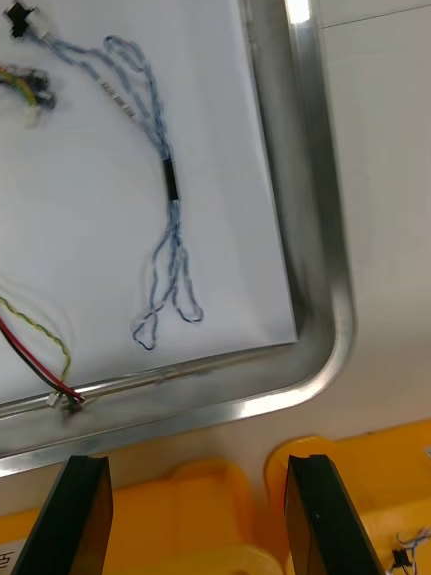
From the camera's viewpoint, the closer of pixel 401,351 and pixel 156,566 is pixel 156,566.
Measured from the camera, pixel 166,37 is 6.7 inches away.
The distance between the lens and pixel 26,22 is 6.3 inches.
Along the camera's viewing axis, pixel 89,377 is 8.5 inches out.
